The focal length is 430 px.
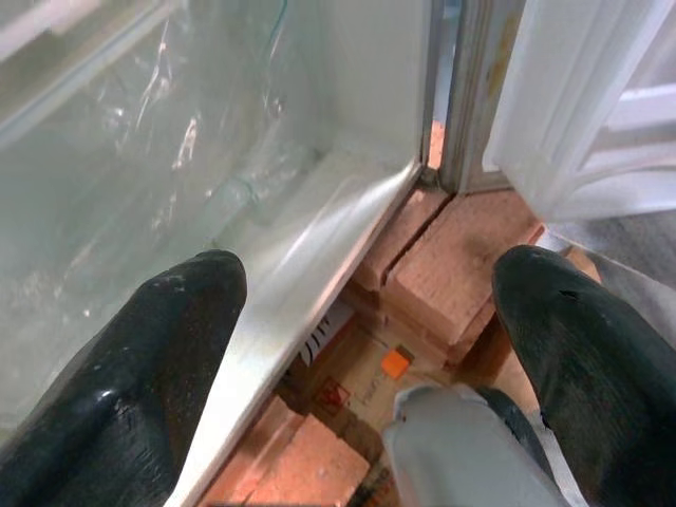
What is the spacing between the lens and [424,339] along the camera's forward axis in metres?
0.517

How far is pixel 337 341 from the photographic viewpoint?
0.625 meters

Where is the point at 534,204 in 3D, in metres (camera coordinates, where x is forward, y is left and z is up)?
(0.346, -0.155, 0.038)

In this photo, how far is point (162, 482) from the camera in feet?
0.218

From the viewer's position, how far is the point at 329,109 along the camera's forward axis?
16.45 inches

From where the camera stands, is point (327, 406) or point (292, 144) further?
point (327, 406)

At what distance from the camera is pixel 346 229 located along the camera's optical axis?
397 mm

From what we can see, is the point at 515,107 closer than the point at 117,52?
No

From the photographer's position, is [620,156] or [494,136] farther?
[494,136]

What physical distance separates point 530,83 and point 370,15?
0.128 metres

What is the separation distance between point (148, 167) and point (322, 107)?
18.7cm

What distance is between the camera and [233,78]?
0.302 m

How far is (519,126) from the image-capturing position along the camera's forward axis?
337 millimetres

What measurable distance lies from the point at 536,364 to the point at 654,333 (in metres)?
0.025

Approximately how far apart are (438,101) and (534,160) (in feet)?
0.308

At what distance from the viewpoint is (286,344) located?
13.93 inches

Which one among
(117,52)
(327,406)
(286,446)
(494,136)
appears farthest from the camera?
(327,406)

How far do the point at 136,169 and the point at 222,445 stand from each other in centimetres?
21.0

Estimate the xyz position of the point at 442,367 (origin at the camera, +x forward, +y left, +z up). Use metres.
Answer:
(0.545, -0.126, -0.146)

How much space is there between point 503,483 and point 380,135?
314 mm

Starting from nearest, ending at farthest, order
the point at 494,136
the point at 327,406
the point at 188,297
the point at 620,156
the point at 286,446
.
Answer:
1. the point at 188,297
2. the point at 620,156
3. the point at 494,136
4. the point at 286,446
5. the point at 327,406

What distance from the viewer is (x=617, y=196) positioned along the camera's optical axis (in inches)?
12.23

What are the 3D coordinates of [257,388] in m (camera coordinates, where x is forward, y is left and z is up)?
(0.342, 0.067, -0.108)
